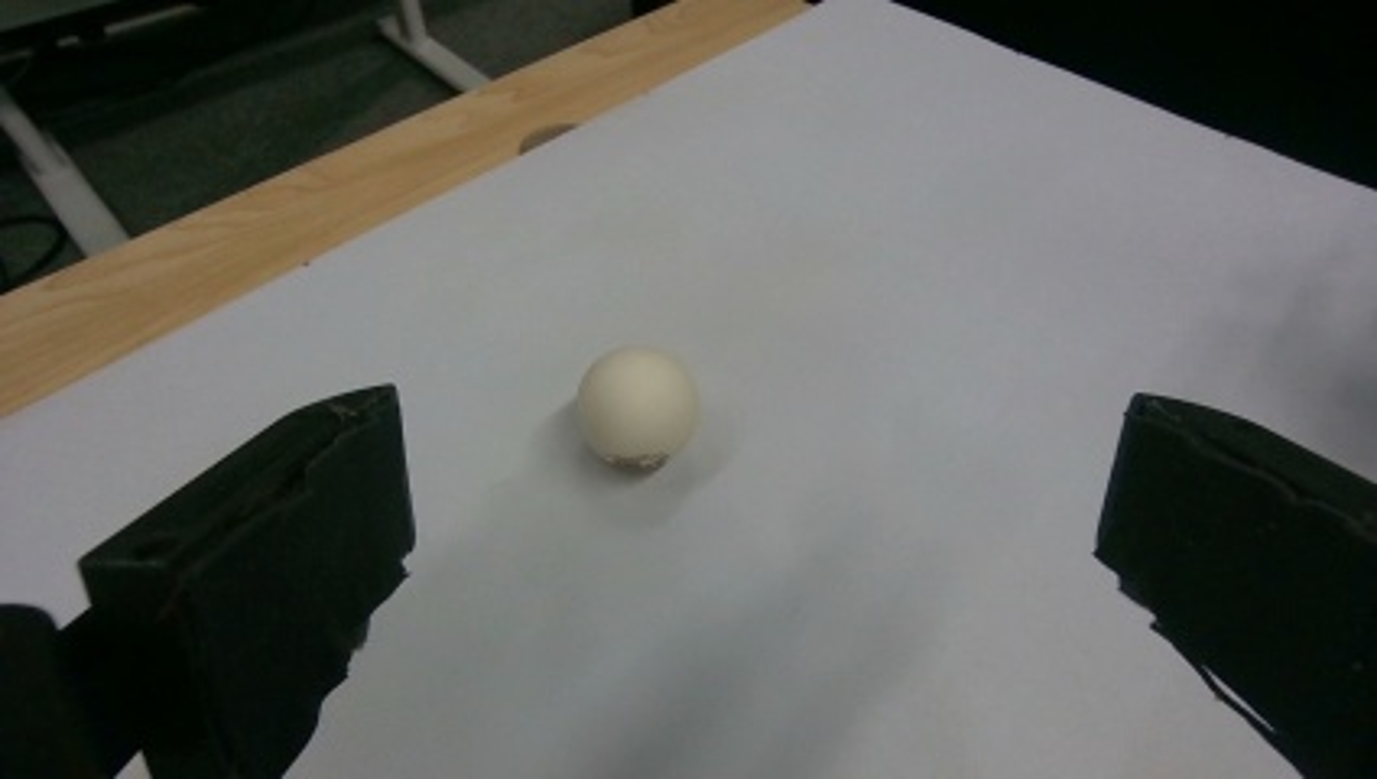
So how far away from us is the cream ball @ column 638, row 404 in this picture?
21.7 cm
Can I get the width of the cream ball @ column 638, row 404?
3.8 cm
